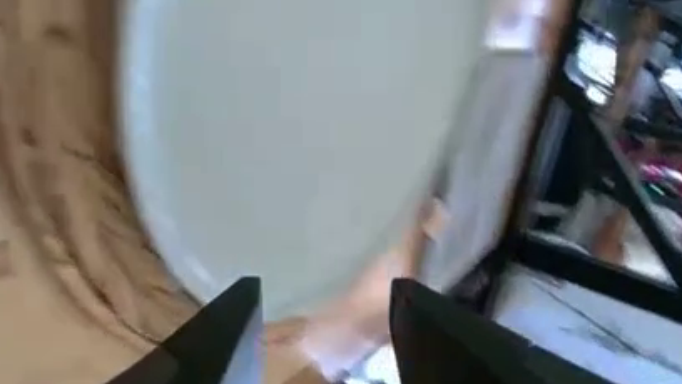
(1) What's the camera depth reading for the spot at (x=171, y=194)?
Solution: 20.1 centimeters
(2) The spot at (x=64, y=229) is it farther from camera than the spot at (x=211, y=127)? Yes or no?
Solution: No
(3) Which sits in front relative to the camera, the spot at (x=96, y=122) or the spot at (x=86, y=321)?
Solution: The spot at (x=96, y=122)
(4) Give me the depth of the spot at (x=146, y=211).
Solution: 18.1 centimeters
